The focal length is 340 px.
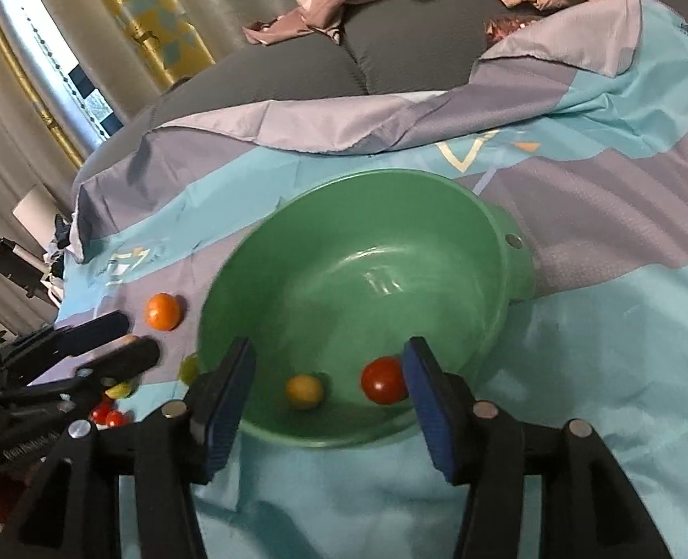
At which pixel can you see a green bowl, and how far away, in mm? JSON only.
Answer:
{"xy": [440, 208], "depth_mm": 233}

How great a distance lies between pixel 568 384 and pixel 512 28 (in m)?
0.462

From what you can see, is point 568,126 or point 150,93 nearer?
point 568,126

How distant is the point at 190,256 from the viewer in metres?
0.392

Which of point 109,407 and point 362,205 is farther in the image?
point 109,407

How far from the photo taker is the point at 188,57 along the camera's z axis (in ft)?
2.588

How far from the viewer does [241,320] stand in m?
0.254

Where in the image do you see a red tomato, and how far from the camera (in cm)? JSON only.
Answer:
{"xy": [384, 379], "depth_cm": 19.9}

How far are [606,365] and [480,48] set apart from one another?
1.569 ft

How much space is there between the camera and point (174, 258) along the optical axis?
410 millimetres

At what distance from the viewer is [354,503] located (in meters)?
0.172

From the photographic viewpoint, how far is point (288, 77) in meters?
0.483

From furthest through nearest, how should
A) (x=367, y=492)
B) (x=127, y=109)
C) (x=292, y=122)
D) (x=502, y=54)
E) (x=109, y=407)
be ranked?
1. (x=127, y=109)
2. (x=292, y=122)
3. (x=502, y=54)
4. (x=109, y=407)
5. (x=367, y=492)

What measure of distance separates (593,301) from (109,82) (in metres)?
1.272

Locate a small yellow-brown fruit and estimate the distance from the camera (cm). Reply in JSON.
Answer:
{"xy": [304, 390], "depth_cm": 22.1}

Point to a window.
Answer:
[33, 32]

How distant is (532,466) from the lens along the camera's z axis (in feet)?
0.215

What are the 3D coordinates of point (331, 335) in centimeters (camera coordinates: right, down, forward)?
(-1.0, 4.4, 26.6)

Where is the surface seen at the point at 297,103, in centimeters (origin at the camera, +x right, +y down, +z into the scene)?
(-7.1, -27.2, 46.8)

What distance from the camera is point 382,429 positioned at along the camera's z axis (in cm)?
13.4

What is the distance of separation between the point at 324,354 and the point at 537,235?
201 millimetres
